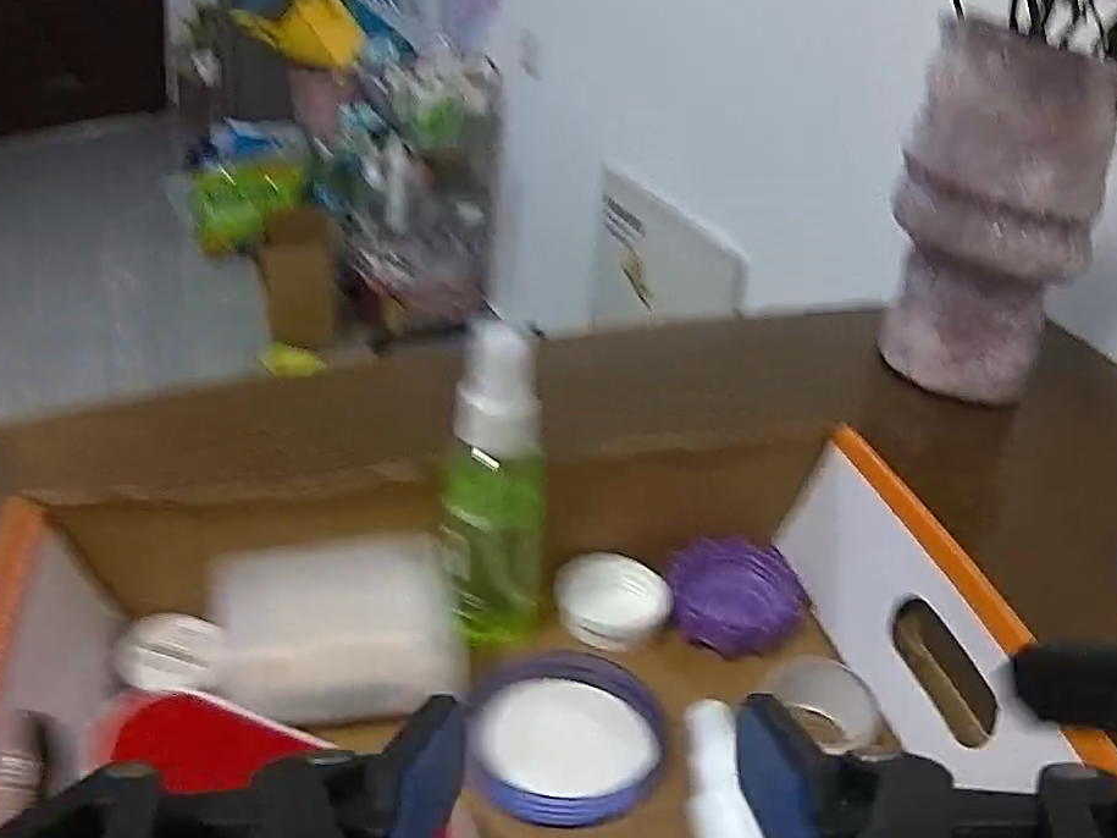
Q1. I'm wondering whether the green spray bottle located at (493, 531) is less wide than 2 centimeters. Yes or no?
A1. No

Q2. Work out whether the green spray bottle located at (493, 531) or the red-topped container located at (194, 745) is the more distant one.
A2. The green spray bottle

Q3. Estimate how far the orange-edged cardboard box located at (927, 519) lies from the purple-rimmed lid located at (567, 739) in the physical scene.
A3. Approximately 15.4 centimeters

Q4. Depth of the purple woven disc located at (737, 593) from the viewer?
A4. Approximately 35.7 centimeters

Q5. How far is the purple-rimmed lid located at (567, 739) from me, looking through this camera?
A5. Approximately 31.4 centimeters

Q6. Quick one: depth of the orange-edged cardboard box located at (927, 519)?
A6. Approximately 32.4 centimeters

